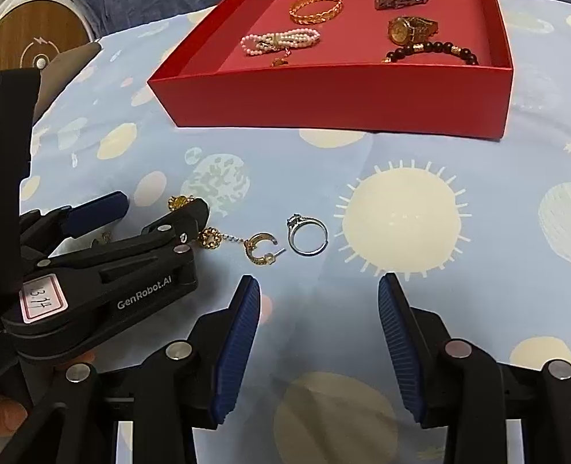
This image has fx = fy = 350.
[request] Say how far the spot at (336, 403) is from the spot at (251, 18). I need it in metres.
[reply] about 0.350 metres
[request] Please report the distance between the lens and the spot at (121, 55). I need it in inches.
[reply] about 15.9 inches
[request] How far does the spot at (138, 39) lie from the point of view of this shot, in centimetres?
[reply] about 41.3 centimetres
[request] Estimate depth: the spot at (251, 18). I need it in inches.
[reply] about 12.5 inches
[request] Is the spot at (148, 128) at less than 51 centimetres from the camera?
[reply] yes
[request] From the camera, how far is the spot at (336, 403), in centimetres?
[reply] about 13.6 centimetres
